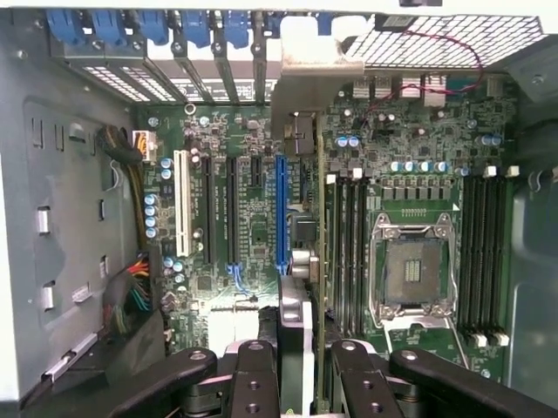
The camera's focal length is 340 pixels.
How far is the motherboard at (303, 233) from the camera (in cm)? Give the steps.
Actual size: about 30.6 cm
Edge pixels: (148, 235), (506, 231)
Size in the image = sqrt((506 - 148)^2 + (235 - 231)^2) = 358 px
Depth = focal length * actual size / size in the image = 340 * 30.6 / 358 = 29.1 cm
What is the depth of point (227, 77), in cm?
21.0
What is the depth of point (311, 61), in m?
0.10
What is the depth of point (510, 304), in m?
0.30
